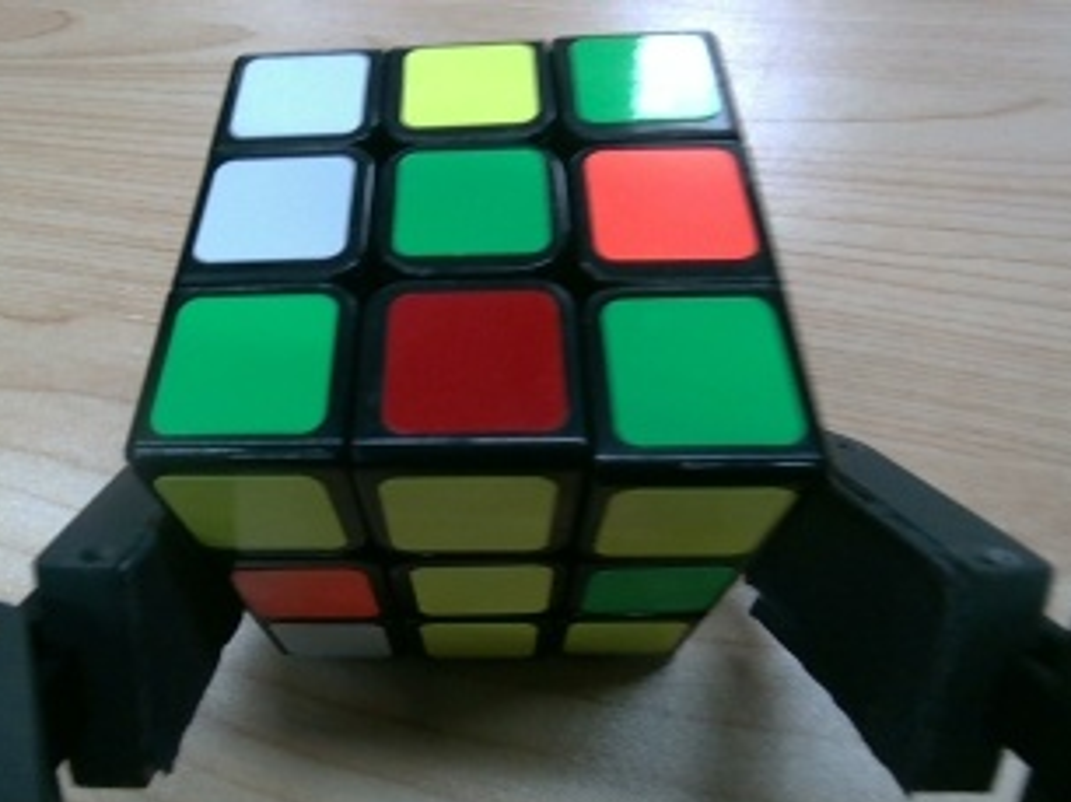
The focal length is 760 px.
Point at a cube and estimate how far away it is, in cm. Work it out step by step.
Pixel: (477, 316)
Endpoints: (151, 366), (791, 339)
Size in the image = √((791 - 151)² + (366 - 339)²) = 641 px
Actual size ≈ 4.9 cm
Distance = focal length · actual size / size in the image = 760 · 4.9 / 641 = 5.8 cm
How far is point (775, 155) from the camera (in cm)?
15.9
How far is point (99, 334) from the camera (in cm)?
14.3
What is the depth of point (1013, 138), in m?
0.158
